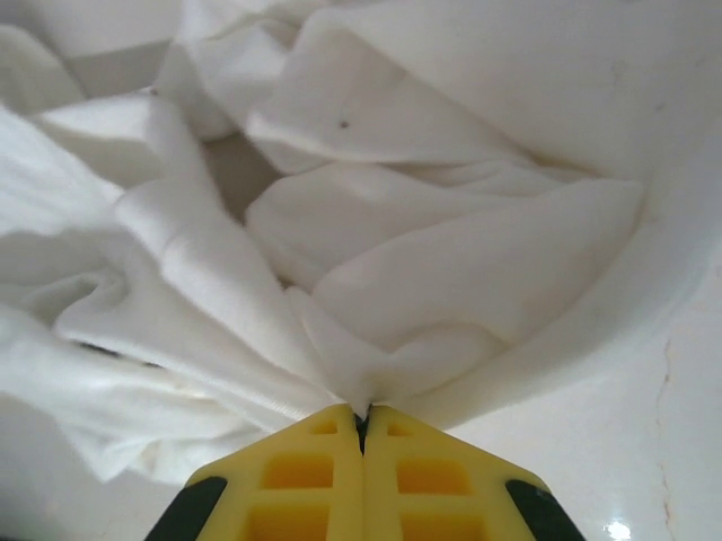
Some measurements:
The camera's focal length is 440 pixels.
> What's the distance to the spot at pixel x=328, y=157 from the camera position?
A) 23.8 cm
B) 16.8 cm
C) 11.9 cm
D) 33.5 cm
B) 16.8 cm
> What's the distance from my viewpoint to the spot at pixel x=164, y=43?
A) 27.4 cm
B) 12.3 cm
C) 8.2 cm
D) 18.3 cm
D) 18.3 cm
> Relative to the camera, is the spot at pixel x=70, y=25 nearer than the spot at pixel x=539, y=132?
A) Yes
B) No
B) No
